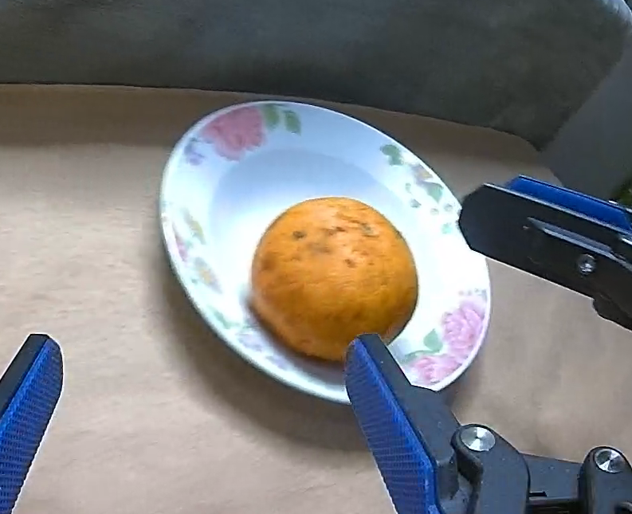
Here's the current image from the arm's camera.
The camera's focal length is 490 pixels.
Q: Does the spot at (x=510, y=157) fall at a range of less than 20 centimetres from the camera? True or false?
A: False
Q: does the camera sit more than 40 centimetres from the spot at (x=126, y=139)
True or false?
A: False
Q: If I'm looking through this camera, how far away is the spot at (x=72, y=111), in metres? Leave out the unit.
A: 0.228
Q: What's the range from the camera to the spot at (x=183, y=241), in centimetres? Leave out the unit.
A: 19.6
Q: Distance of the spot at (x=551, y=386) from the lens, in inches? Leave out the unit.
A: 11.3
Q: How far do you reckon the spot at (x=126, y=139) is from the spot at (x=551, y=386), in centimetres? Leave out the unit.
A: 30.0
